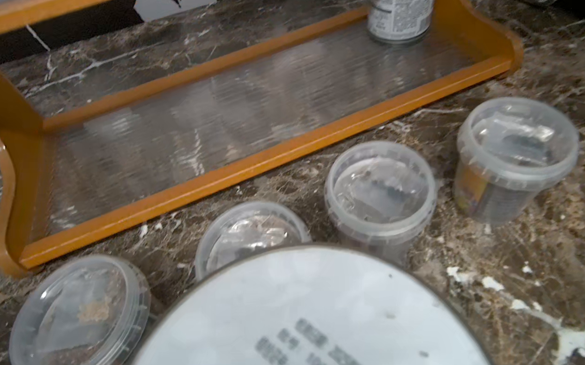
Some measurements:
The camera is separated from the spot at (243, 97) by 37.6 cm.
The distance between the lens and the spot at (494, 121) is 21.2 cm.
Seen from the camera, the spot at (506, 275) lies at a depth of 20.6 cm.
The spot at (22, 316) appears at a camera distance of 17.8 cm.
